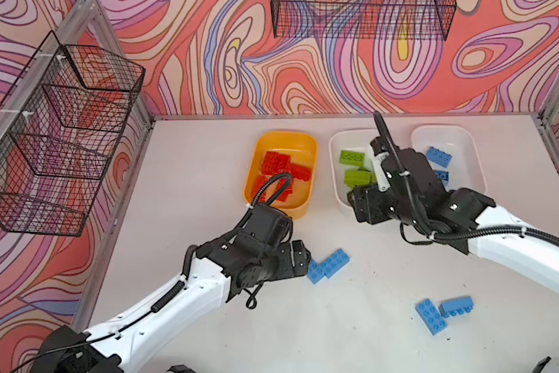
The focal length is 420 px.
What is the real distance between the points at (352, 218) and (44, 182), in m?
0.634
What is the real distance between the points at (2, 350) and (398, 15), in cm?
106.0
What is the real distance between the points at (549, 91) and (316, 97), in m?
0.690
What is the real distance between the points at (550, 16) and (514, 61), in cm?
14.4
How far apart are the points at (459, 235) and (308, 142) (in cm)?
60.8
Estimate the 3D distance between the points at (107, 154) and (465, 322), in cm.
76.0
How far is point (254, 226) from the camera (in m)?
0.663
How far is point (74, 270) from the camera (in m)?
0.928
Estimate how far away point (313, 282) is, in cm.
91.3
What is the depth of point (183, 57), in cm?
112.9
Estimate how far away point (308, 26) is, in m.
1.072
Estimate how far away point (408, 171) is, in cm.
60.3
